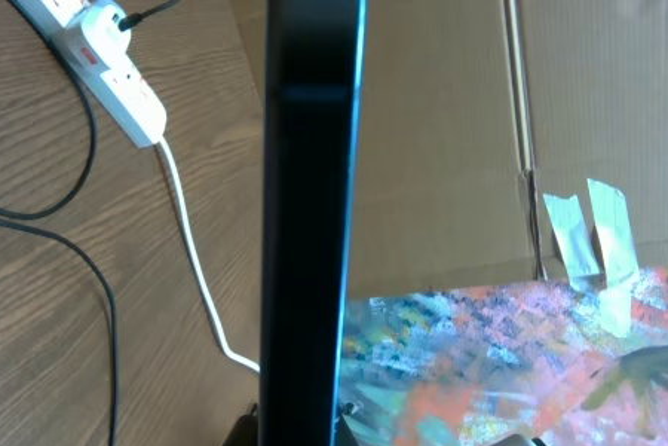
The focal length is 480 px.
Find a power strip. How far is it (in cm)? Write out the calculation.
Location: (77, 23)
Endpoints: (81, 78), (130, 37)
Size in the image = √((130 - 81)² + (78 - 37)²) = 64 px
Physical size ≈ 6.3 cm
Distance = focal length · physical size / size in the image = 480 · 6.3 / 64 = 47.2 cm
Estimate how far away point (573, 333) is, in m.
0.97
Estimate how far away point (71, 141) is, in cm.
46.6
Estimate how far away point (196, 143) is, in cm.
68.0
